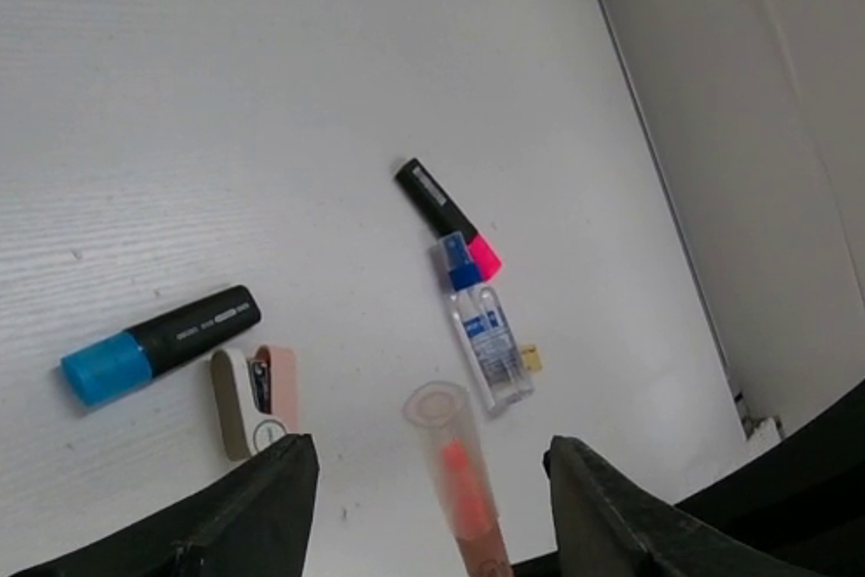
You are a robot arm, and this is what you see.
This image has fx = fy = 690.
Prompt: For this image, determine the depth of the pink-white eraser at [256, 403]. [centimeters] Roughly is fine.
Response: The camera is 35 cm from the pink-white eraser at [256, 403].

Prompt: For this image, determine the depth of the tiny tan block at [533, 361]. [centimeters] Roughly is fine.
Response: The camera is 55 cm from the tiny tan block at [533, 361].

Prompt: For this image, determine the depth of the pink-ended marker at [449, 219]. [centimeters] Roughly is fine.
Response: The camera is 50 cm from the pink-ended marker at [449, 219].

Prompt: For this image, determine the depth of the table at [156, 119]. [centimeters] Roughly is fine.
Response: The camera is 37 cm from the table at [156, 119].

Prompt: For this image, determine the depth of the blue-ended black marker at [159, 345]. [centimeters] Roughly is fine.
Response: The camera is 33 cm from the blue-ended black marker at [159, 345].

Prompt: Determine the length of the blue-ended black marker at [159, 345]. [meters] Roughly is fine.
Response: close to 0.10 m

